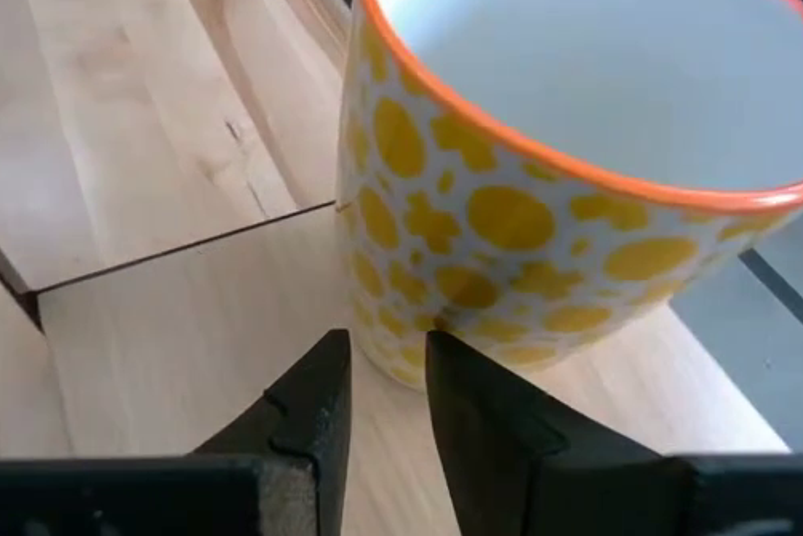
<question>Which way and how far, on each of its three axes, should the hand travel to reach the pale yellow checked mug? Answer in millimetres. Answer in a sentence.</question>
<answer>The three-part move needed to put the fingertips on the pale yellow checked mug is 49 millimetres right, 44 millimetres up and 34 millimetres forward.</answer>
